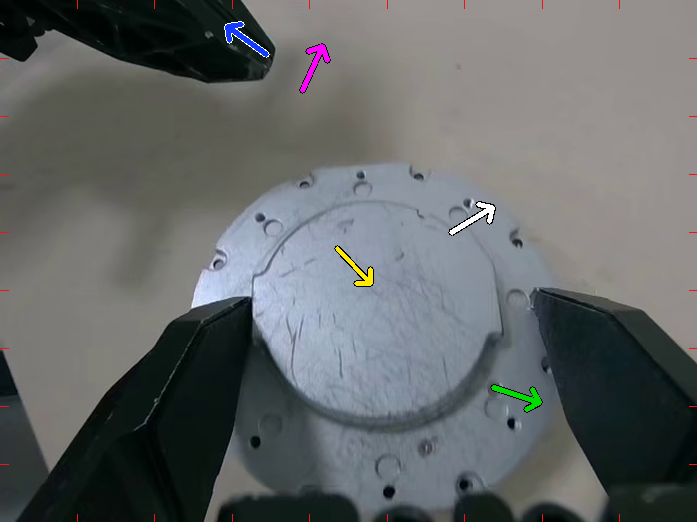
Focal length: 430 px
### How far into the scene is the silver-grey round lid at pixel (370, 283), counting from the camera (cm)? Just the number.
9.9

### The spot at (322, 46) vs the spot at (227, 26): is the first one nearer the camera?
No.

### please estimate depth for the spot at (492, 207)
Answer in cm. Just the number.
10.8

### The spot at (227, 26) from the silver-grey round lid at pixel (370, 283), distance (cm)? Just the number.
7.7

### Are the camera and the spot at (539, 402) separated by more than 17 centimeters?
No.

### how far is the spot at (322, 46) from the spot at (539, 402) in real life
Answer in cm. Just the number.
15.8

